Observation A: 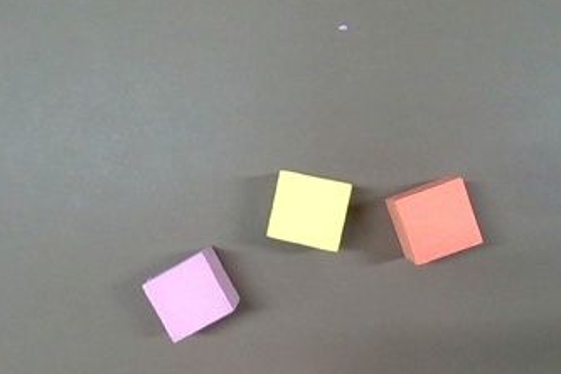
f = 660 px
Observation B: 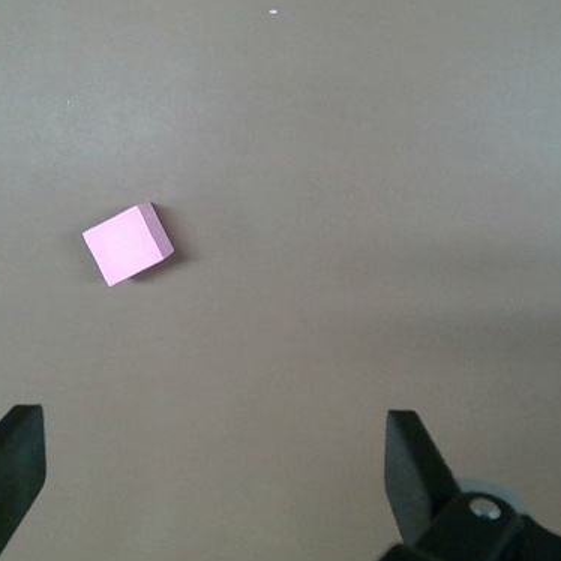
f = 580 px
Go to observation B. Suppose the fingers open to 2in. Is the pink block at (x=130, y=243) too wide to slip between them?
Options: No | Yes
Yes
